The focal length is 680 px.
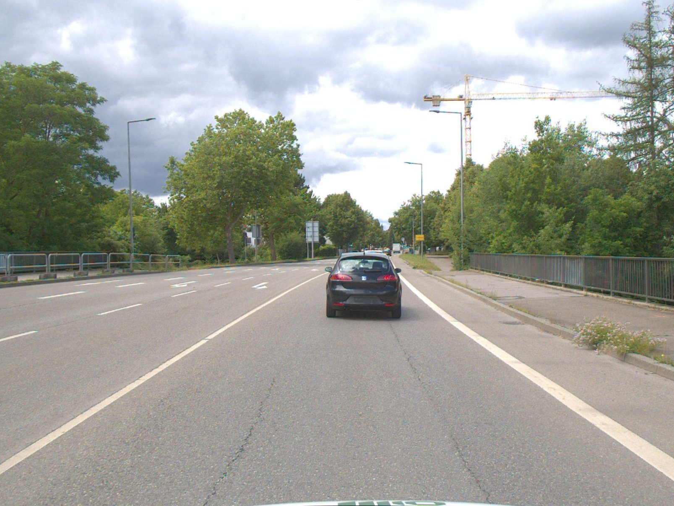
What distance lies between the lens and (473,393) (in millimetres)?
7300

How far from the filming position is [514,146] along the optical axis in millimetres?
37459

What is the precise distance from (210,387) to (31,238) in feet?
117

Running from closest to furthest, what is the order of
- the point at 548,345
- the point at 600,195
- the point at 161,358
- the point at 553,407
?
1. the point at 553,407
2. the point at 161,358
3. the point at 548,345
4. the point at 600,195

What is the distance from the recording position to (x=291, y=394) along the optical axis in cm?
727

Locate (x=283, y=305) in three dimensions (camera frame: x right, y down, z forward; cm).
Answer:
(-145, 135, 1858)

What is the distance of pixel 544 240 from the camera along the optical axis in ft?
110

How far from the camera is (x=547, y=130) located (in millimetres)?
38072

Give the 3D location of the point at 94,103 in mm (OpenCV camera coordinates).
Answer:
(-14450, -8488, 40918)

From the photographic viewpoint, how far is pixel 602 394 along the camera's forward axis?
23.9 feet

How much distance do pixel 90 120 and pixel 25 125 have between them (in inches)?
192

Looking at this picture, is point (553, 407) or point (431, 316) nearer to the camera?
point (553, 407)

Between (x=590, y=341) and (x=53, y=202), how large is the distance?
123ft

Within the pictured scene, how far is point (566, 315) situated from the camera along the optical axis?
47.9ft

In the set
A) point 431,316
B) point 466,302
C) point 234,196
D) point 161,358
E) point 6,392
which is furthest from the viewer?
point 234,196

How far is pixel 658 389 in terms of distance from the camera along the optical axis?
7536 mm

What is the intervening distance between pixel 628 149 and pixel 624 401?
113ft

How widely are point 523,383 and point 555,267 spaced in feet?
53.5

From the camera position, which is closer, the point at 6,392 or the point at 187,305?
the point at 6,392

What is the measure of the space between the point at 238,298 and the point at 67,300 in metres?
4.79

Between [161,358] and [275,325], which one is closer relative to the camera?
[161,358]

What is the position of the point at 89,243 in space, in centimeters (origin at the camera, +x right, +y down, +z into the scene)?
(-1575, -60, 4366)

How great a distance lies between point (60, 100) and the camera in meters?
36.7
